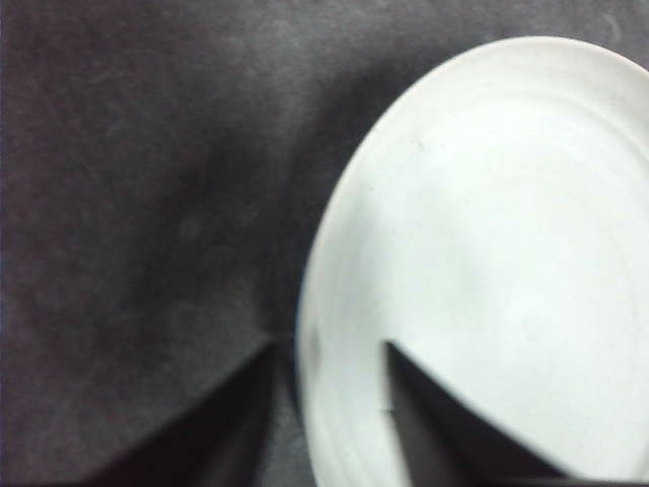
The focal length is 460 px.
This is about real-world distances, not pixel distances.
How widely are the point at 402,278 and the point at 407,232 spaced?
0.68 inches

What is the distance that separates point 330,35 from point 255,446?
0.491ft

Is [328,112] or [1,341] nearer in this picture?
[1,341]

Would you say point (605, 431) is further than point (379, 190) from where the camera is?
Yes

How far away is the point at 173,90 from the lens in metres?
0.163

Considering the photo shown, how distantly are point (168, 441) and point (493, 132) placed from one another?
161 millimetres

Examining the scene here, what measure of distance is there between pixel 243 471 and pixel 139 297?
0.260 feet

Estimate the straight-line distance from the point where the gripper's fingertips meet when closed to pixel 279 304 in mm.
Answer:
46

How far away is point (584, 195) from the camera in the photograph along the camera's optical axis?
0.198 metres

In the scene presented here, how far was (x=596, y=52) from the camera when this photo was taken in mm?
178

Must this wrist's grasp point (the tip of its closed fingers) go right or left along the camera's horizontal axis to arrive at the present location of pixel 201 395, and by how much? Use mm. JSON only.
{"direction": "left", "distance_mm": 44}

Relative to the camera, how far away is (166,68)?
16.3cm

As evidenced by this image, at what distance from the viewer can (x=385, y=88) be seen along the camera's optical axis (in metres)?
0.184

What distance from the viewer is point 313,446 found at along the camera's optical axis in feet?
0.474

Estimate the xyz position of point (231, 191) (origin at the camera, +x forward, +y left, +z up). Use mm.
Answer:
(163, 36, 19)

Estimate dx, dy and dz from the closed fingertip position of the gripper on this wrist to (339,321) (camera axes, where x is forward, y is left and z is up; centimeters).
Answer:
(3.1, -0.1, 0.4)

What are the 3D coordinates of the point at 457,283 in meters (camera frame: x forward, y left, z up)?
(0.177, -0.048, -0.015)

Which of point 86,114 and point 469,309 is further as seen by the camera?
point 469,309

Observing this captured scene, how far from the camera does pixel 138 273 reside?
15.3cm

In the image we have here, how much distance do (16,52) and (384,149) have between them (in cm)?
12.6

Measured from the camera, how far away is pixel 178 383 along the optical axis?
152mm

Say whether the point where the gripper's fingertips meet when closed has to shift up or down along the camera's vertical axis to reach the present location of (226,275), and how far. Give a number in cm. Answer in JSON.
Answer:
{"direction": "up", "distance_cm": 1.9}

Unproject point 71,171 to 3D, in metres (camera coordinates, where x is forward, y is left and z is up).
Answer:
(0.151, 0.085, 0.024)

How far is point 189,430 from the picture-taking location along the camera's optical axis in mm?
80

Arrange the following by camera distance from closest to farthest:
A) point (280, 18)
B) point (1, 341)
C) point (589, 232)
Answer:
point (1, 341) < point (280, 18) < point (589, 232)

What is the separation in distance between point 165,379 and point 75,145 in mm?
82

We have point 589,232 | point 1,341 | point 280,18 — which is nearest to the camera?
point 1,341
